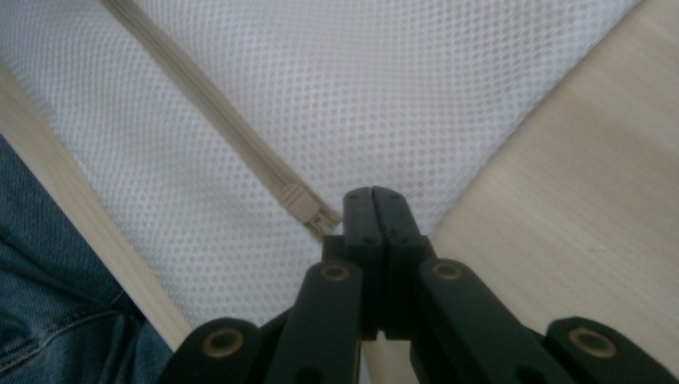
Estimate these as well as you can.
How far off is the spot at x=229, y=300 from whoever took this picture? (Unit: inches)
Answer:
about 5.4 inches
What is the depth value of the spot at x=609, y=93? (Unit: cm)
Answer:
about 14.0 centimetres
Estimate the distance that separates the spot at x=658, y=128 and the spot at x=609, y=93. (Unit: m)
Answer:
about 0.022 metres
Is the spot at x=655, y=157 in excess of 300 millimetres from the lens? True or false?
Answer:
false
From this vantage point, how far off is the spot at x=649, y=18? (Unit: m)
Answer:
about 0.143 metres
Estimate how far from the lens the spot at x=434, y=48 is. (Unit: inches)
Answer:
about 6.0 inches
